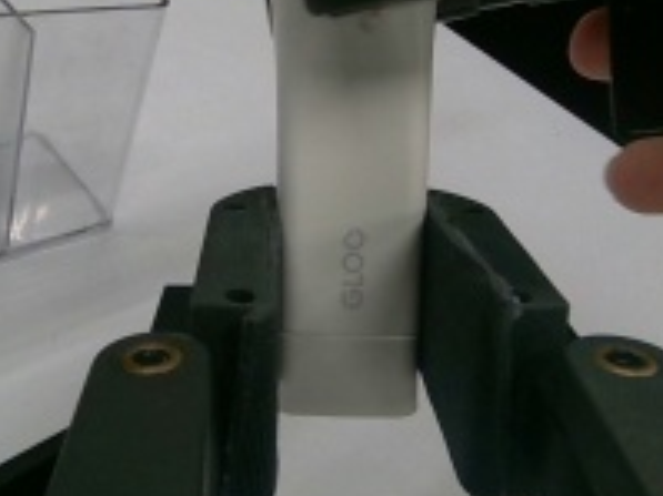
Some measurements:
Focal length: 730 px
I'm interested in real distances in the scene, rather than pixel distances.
Q: dist the spot at pixel [358, 347] to the spot at pixel [328, 317]?
A: The straight-line distance between the spot at pixel [358, 347] and the spot at pixel [328, 317] is 0.006m.
Q: dist the spot at pixel [421, 104] to the spot at pixel [431, 211]?
A: The straight-line distance between the spot at pixel [421, 104] and the spot at pixel [431, 211] is 0.014m.
Q: dist the spot at pixel [11, 54] to the spot at pixel [251, 248]?
A: The straight-line distance between the spot at pixel [11, 54] and the spot at pixel [251, 248] is 0.120m.
Q: Going by depth from the camera, is the spot at pixel [251, 248] the nearer one relative to the spot at pixel [224, 181]?
A: Yep
Q: Find which of the spot at pixel [328, 317] and the spot at pixel [11, 54] lies farther from the camera.
A: Of the spot at pixel [328, 317] and the spot at pixel [11, 54], the one farther from the camera is the spot at pixel [11, 54].
Q: At what distance from the camera does the spot at pixel [431, 211] appear?
A: Along the camera's viewing axis, the spot at pixel [431, 211] is 0.098m out.
